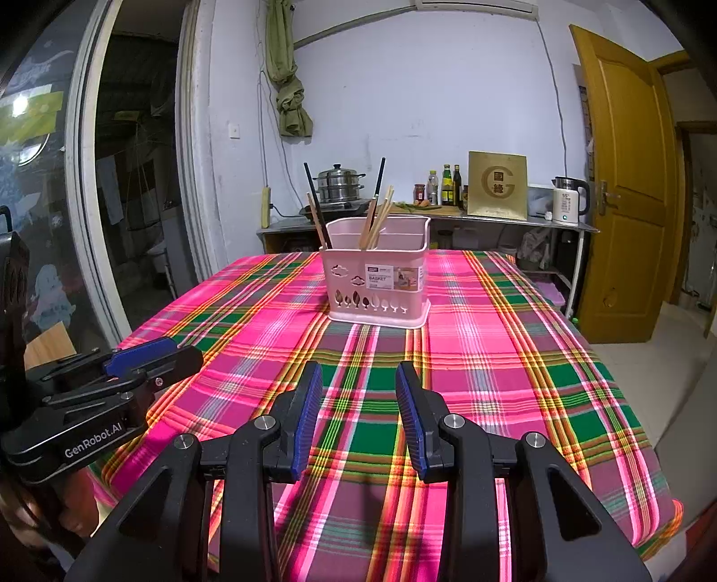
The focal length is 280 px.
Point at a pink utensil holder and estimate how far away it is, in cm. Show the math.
Position in the image: (377, 285)
Edge pixels: (324, 272), (425, 272)
Size in pixels = 425 - 324 = 101 px
Physical size ≈ 14.0 cm
Depth = focal length × physical size / size in pixels = 280 × 14.0 / 101 = 38.8 cm
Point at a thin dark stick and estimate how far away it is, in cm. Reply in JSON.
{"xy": [322, 225], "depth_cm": 35.0}
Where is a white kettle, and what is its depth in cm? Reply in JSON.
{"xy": [566, 197], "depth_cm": 95.2}
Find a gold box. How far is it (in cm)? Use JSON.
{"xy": [496, 176], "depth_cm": 104.0}
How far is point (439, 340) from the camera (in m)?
0.34
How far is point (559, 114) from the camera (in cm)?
106.4
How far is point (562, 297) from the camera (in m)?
1.20
